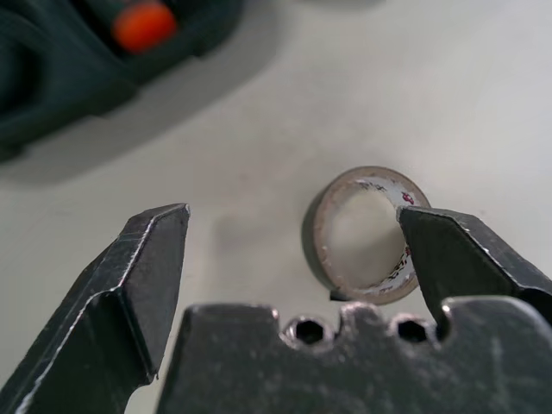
Pixel 134,318 and the small tape roll at 366,234: which one is nearer to the camera? Tell me briefly.
=> Pixel 134,318, it seems.
Pixel 237,220 and pixel 461,236: which one is nearer to the camera? Tell me briefly.
=> Pixel 461,236, it seems.
Pixel 211,171 and pixel 130,261: which one is nearer to the camera? Tell me briefly.
=> Pixel 130,261, it seems.
How far back from the lens is pixel 260,147? Round it. Answer in a sentence.
=> Its depth is about 0.14 metres.
